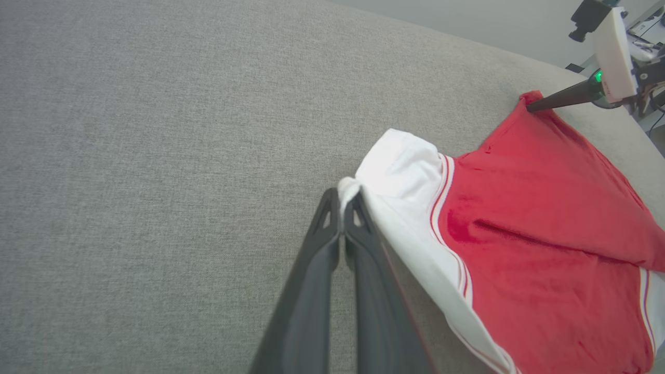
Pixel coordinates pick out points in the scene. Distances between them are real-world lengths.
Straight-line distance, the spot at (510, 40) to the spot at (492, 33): sixty-three millimetres.
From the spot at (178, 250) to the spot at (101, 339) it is sixty millimetres.
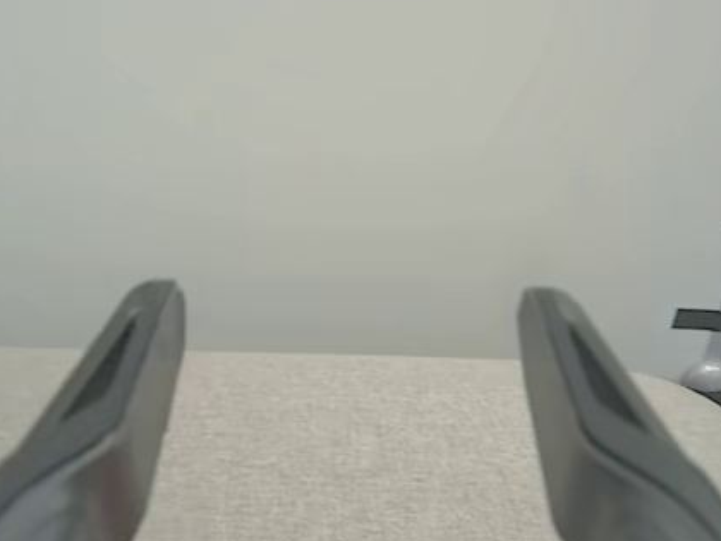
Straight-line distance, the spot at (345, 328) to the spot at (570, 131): two hundred thirty-seven millimetres.
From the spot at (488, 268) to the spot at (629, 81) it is one hundred seventy-seven millimetres.
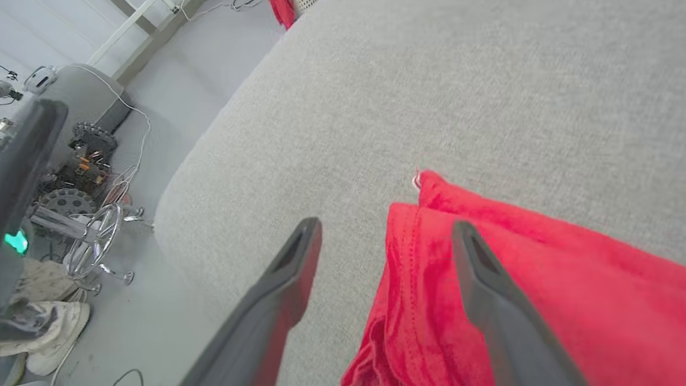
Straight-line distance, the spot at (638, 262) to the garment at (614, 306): twenty-nine millimetres.
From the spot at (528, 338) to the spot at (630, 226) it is one hundred thirty-four millimetres.
